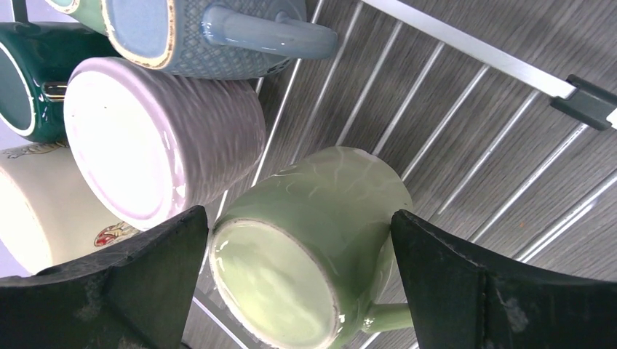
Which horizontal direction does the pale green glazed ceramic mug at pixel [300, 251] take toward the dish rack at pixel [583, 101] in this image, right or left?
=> right
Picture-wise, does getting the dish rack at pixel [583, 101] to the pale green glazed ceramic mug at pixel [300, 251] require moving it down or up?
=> down
